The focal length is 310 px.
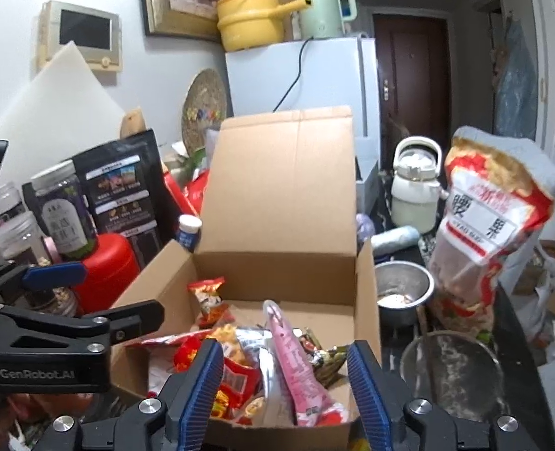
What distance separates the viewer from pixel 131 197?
1.381 ft

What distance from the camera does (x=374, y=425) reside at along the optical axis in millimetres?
76

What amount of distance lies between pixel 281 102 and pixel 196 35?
14.96 inches

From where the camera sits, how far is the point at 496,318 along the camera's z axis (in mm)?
353

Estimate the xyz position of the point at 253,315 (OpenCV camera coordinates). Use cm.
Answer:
(-3.4, 12.8, 42.5)

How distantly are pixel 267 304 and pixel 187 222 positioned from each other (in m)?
0.206

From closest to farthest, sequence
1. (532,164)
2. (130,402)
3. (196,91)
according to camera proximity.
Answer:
(130,402), (532,164), (196,91)

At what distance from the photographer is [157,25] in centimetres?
65.7

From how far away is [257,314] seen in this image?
0.427 metres

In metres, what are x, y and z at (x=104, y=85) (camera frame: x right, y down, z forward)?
(-0.392, -0.333, 0.575)

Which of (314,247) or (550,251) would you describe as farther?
(550,251)

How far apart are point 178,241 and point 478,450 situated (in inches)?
16.95

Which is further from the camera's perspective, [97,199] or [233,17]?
[233,17]

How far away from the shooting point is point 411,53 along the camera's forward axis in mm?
3034

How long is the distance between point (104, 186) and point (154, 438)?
42.0 centimetres

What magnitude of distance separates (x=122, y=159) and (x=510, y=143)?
832 millimetres

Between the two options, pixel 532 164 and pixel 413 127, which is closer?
pixel 532 164

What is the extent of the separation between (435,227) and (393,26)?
3.523 metres

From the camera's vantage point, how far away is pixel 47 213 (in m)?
0.287

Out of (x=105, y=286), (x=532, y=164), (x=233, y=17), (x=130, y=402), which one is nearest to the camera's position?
(x=130, y=402)

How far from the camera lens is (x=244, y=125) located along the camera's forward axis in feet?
1.695

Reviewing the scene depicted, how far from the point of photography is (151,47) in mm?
709

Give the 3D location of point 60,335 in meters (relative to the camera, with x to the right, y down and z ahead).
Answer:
(-0.099, 0.046, 0.108)
